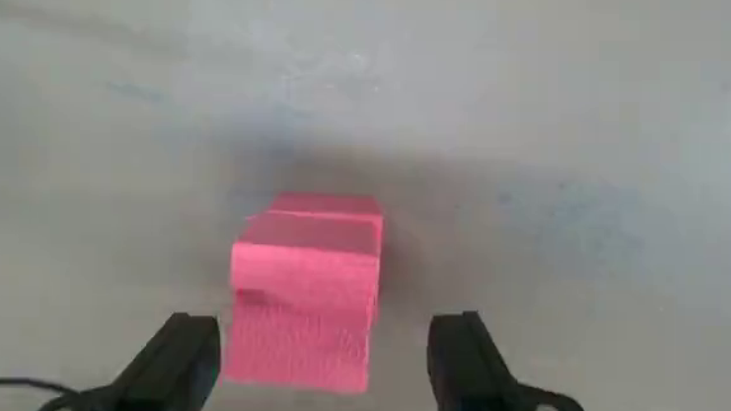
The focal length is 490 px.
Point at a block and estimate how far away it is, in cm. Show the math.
Pixel: (307, 289)
Endpoints: (232, 286), (376, 297)
Span in the image = √((376 − 232)² + (297 − 286)²) = 144 px
True span ≈ 5.9 cm
Depth = focal length × true span / span in the image = 490 × 5.9 / 144 = 20.1 cm
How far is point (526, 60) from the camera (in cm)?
30.8
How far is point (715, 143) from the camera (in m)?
0.32
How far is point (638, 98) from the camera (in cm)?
31.2
